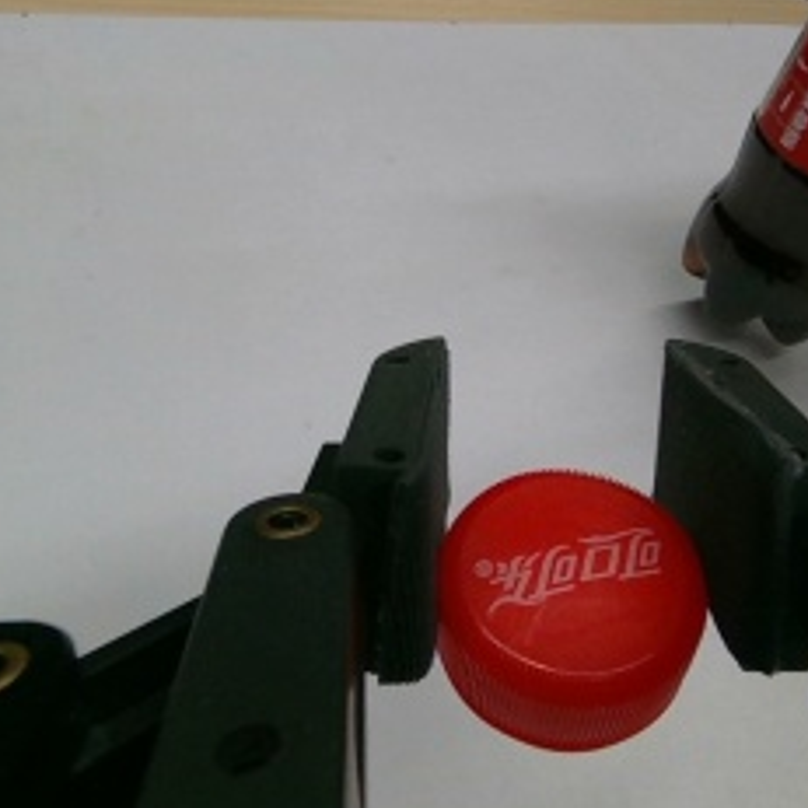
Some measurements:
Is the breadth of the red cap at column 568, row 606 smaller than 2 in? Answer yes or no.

yes

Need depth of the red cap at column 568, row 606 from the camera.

That's 8.4 cm.

